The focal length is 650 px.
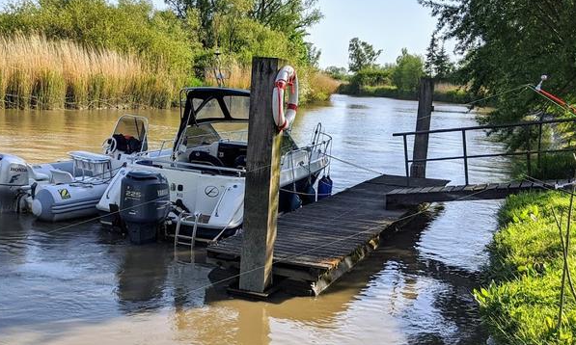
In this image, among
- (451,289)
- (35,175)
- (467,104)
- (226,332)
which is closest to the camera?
(226,332)

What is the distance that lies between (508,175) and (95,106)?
1744cm

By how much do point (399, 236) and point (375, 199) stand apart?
0.80 m

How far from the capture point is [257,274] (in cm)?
673

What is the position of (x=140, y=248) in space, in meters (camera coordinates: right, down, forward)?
(-1.95, 1.00, 8.59)

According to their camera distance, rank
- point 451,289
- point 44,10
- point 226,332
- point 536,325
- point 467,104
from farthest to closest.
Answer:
point 44,10
point 467,104
point 451,289
point 226,332
point 536,325

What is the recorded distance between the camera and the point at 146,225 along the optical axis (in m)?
8.66

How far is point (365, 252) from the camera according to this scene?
8.41m

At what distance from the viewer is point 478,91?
50.1ft

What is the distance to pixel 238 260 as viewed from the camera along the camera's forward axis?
7112 millimetres

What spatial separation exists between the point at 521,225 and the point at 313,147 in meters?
5.37

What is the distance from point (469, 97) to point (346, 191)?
21.2 feet

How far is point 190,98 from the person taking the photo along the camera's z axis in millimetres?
11011

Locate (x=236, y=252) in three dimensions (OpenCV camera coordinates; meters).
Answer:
(-0.56, 0.87, 7.14)

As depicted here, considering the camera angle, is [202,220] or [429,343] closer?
[429,343]

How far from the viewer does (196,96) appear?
1103 centimetres

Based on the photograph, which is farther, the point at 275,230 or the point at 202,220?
the point at 202,220

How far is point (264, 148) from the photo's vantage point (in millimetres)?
6495

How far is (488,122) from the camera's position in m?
14.1

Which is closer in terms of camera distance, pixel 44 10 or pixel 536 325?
pixel 536 325

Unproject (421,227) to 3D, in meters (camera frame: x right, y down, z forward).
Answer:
(2.28, 0.95, 11.14)

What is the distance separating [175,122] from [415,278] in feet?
64.3

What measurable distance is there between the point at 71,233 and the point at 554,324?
6.86m
